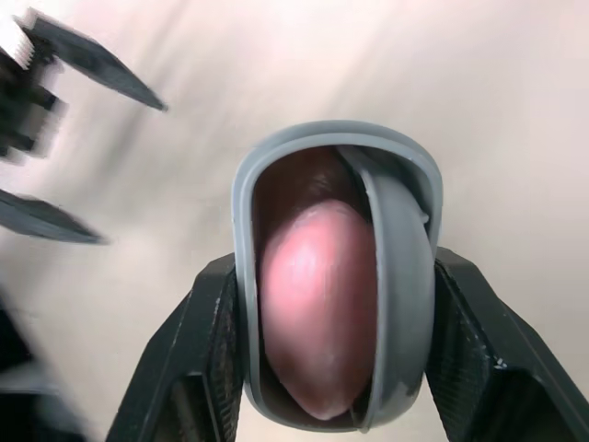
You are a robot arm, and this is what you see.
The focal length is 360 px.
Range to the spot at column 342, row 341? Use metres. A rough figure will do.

0.06 metres

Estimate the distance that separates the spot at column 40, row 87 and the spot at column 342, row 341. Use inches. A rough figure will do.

9 inches

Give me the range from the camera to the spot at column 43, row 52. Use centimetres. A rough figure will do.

18 centimetres

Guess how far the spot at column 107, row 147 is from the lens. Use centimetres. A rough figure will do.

30 centimetres

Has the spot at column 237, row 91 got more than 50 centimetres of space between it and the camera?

no

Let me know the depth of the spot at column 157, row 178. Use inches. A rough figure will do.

11 inches

